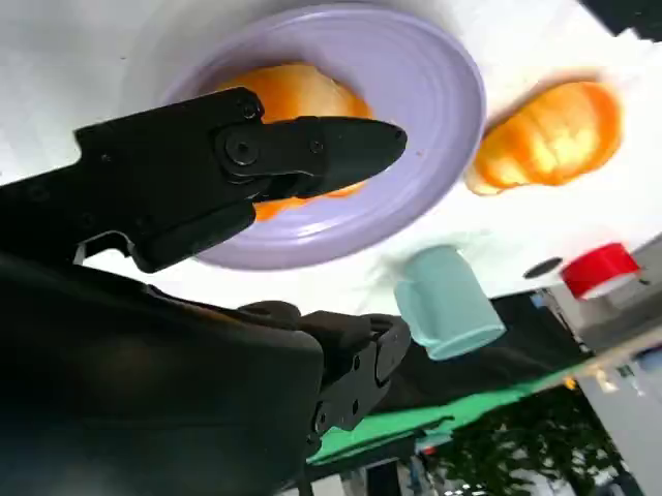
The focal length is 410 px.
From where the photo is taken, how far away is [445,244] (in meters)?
0.415

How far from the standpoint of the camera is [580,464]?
135.40 inches

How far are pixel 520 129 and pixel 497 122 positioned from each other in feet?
0.067

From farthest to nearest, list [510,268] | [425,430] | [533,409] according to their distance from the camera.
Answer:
[533,409] > [425,430] > [510,268]

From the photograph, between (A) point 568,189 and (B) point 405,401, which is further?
(B) point 405,401

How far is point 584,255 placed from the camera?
57.9 cm

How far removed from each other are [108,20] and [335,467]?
1165 mm

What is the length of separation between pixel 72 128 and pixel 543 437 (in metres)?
4.278

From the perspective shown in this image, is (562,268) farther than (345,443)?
No

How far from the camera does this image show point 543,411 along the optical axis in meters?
3.605

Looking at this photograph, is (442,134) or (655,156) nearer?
(442,134)

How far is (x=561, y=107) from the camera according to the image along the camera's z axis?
24.7 centimetres

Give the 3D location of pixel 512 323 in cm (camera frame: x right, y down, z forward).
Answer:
(42.0, 16.8, 93.6)

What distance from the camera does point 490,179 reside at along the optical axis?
11.04 inches

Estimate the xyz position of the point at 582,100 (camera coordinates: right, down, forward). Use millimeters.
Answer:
(153, -92, 245)

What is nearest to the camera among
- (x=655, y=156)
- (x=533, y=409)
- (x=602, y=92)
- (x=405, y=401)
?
(x=602, y=92)

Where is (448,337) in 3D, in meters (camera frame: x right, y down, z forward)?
(0.106, 0.078, 0.366)

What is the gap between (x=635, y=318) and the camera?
158.4 cm

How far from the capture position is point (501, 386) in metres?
0.851

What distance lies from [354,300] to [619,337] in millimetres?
1616

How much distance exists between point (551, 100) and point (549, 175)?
4.8 cm

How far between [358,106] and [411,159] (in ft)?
0.265

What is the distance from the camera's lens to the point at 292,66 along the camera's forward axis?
0.585ft
